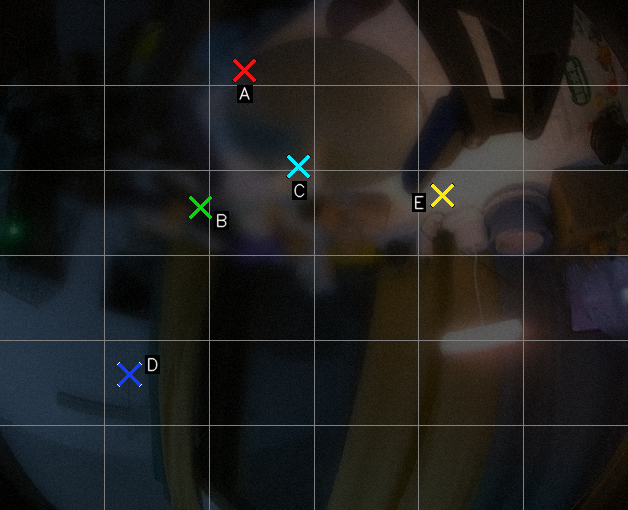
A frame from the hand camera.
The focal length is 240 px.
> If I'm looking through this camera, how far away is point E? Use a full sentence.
Judging by eye, point E is 44.3 cm from the camera.
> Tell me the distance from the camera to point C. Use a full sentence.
The distance between the lens and point C is 31.4 cm.
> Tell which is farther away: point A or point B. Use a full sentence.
Ranking point A and point B by depth, the farther comes out as point B.
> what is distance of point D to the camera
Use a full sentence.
The distance between the lens and point D is 150.2 cm.
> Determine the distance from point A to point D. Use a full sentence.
A straight line from point A to point D would be 247.2 cm long.
